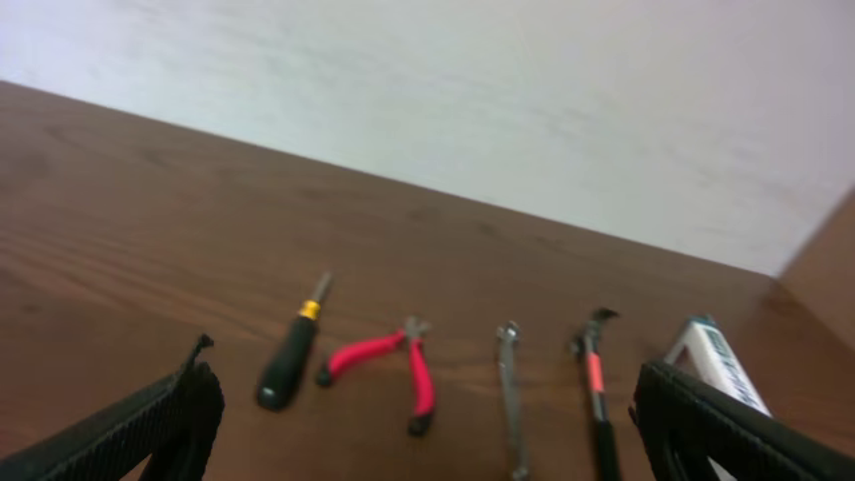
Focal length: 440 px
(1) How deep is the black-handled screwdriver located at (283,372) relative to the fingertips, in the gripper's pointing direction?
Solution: Approx. 143 mm.
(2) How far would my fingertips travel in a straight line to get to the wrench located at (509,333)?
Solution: Approx. 307 mm.
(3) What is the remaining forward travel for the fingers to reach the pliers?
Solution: Approx. 188 mm.
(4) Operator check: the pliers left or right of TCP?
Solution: Left.
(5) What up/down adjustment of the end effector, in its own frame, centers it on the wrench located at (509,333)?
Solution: Down: 167 mm.
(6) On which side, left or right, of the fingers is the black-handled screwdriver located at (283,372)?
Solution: Left.
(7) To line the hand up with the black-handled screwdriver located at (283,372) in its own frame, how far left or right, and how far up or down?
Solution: Left: 90 mm; down: 121 mm.
